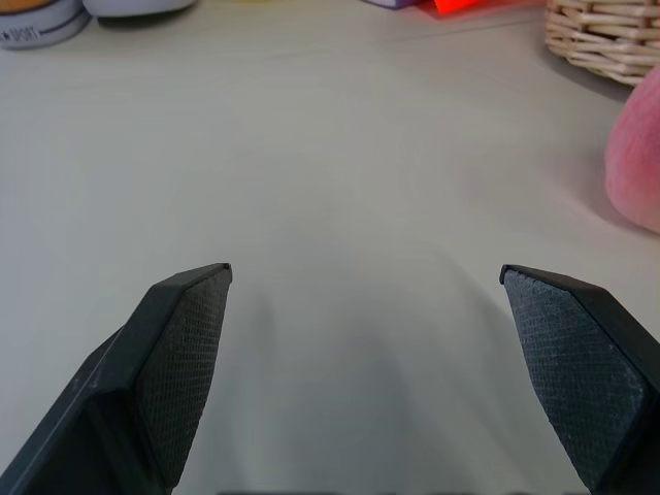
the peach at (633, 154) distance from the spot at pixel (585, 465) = 12.0 centimeters
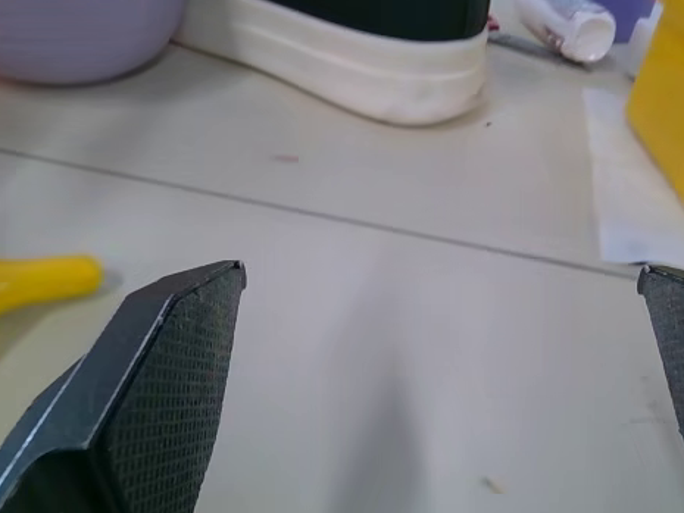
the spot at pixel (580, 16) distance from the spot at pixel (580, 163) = 15.1 centimeters
